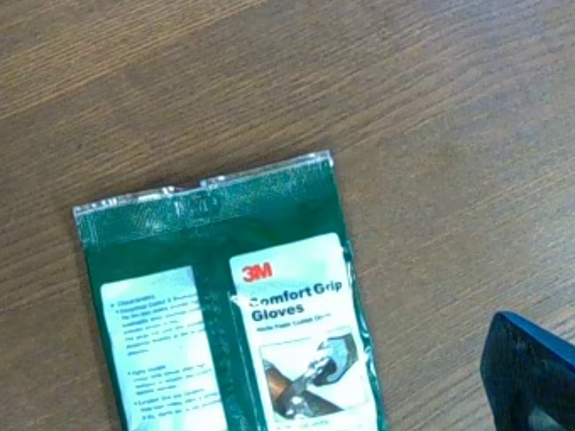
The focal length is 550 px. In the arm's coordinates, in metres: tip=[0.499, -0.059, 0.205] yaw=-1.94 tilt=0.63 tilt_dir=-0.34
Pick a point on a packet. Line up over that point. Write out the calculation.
Packet: pixel (235, 332)
Going straight down, the gripper lands at: (221, 282)
Offset right in the picture: about 0.008 m
Offset up in the picture: about -0.025 m
Picture right, in the arm's axes = (cos(yaw), sin(yaw)) = (cos(-1.94), sin(-1.94)) = (-0.361, -0.933)
Picture up, in the arm's axes = (-sin(yaw), cos(yaw)) = (0.933, -0.361)
Move = offset right * picture right + offset up * picture up = 0.008 * (-0.361, -0.933) + (-0.025) * (0.933, -0.361) = (-0.026, 0.002) m
New position = tip + move = (0.499, -0.059) + (-0.026, 0.002) = (0.473, -0.057) m
Length of the move = sqrt((-0.026)^2 + 0.002^2) = 0.026 m
Lined up before moving (within 0.02 m)? 0.026 >= 0.02, so no
